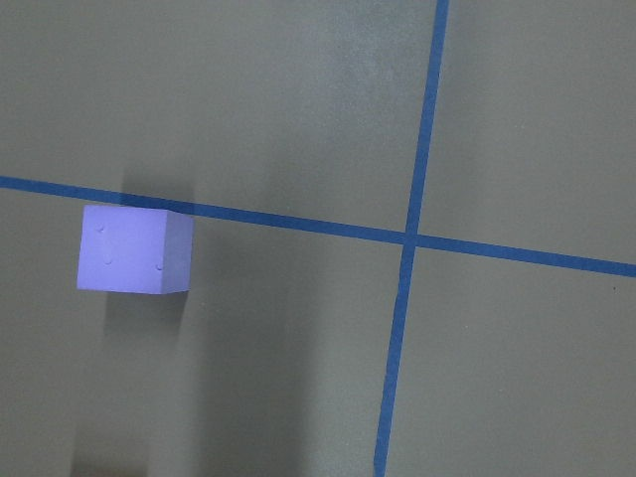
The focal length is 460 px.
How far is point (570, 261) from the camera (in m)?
0.37
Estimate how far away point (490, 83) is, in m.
0.38
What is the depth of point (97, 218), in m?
0.33
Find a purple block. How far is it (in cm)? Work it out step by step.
Location: (135, 250)
Edge pixels: (80, 246), (189, 254)
Size in pixels = sqrt((189 - 80)^2 + (254 - 246)^2) = 109 px
Real size ≈ 7.9 cm
Distance from the camera = focal length * real size / size in pixels = 460 * 7.9 / 109 = 33.3 cm
